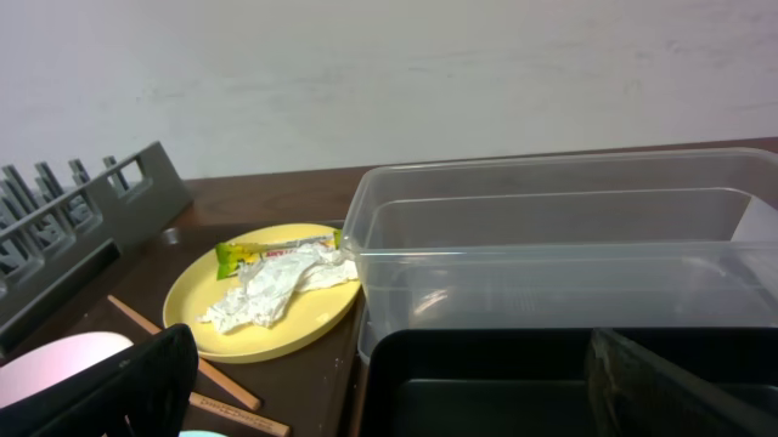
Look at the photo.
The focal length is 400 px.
In the gripper's frame, what is the left/right and up/down move toward the chopstick located at (216, 376)? Report lengths in mm.
The move is 128 mm left and 162 mm down.
What is the depth value of the chopstick located at (216, 376)? Report lengths in mm.
The depth is 296 mm.
